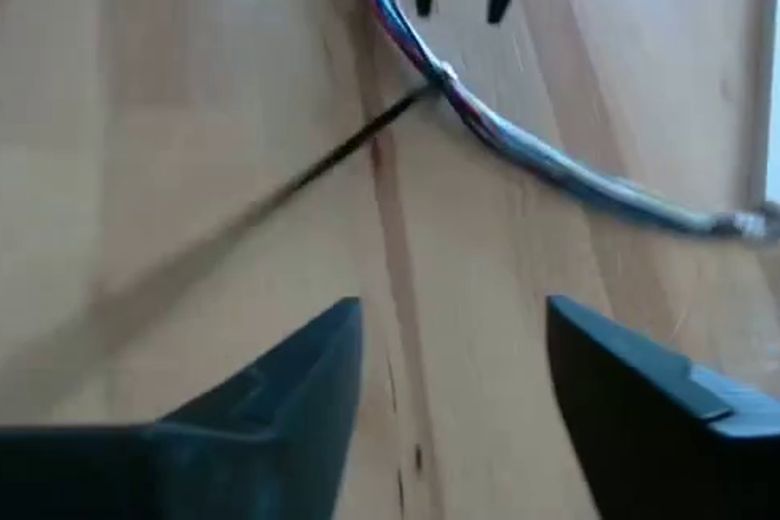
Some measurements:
> Measured only along the gripper's pointing direction, how far away from the fingertips is the thin black ziptie strap at (356, 141)? (Unit: centimeters) Tell me briefly.
10.1 centimetres from the fingertips.
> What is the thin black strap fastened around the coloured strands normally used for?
It is normally used to bind wires or cables together in a tidy bundle.
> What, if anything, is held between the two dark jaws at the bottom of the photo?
Nothing; the jaws are empty.
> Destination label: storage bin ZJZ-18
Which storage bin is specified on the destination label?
The destination label specifies storage bin ZJZ-18.
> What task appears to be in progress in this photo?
The gripper appears to be approaching a bundle of wires on a wooden surface, possibly to handle it or its tie.
